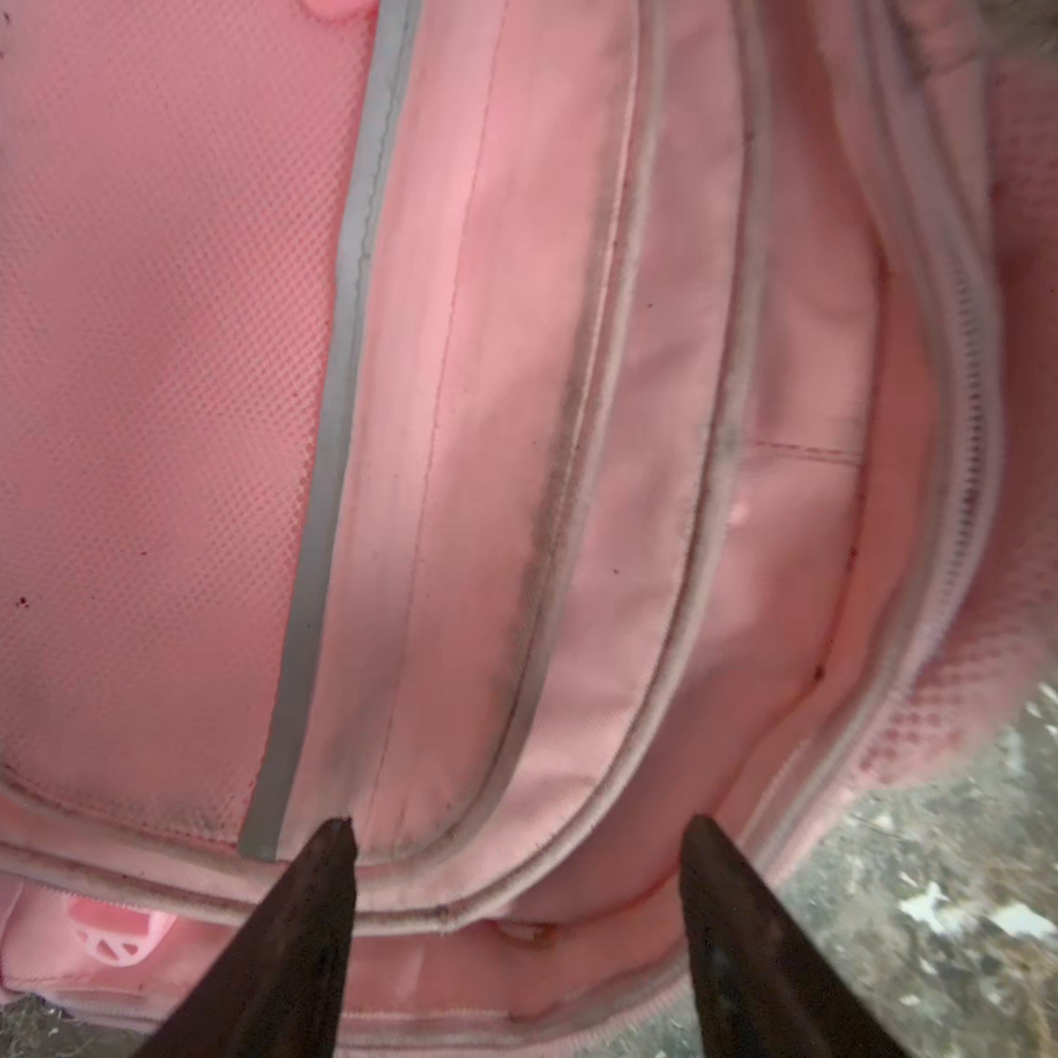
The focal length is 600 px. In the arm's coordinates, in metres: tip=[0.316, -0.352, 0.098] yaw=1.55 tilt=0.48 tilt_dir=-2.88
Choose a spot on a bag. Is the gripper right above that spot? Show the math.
Bag: pixel (508, 460)
Going straight down, the gripper lands at: (533, 749)
Offset right in the picture ~ -0.003 m
Offset up in the picture ~ 0.060 m
Picture right, in the arm's axes = (cos(yaw), sin(yaw)) = (cos(1.55), sin(1.55)) = (0.021, 1.000)
Picture up, in the arm's axes = (-sin(yaw), cos(yaw)) = (-1.000, 0.021)
Move = offset right * picture right + offset up * picture up = -0.003 * (0.021, 1.000) + 0.060 * (-1.000, 0.021) = (-0.060, -0.002) m
Target = tip + move = (0.316, -0.352) + (-0.060, -0.002) = (0.256, -0.354) m
Distance to move = sqrt((-0.060)**2 + (-0.002)**2) = 0.060 m
Lined up (within 0.02 m)? 0.060 >= 0.02, so no
